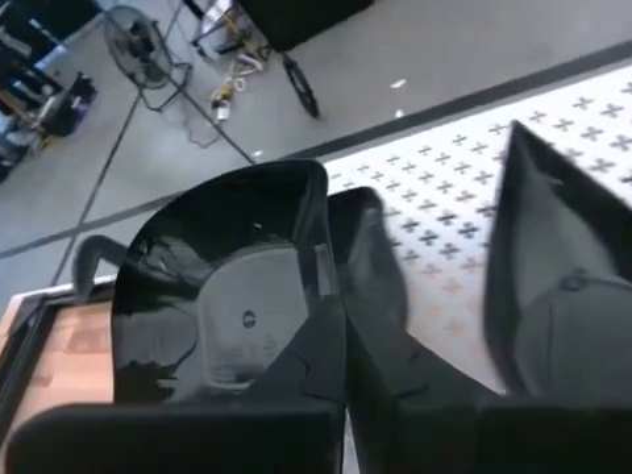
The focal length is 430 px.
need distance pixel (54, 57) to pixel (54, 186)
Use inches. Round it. Around 91 in, point to point.
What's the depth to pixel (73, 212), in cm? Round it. It's about 291 cm away.
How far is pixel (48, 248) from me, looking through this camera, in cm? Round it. The camera is 287 cm from pixel (48, 248).
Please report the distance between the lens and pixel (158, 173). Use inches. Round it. It's about 100 in away.
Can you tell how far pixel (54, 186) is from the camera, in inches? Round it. Roughly 132 in from the viewpoint.
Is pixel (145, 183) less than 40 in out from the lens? No.
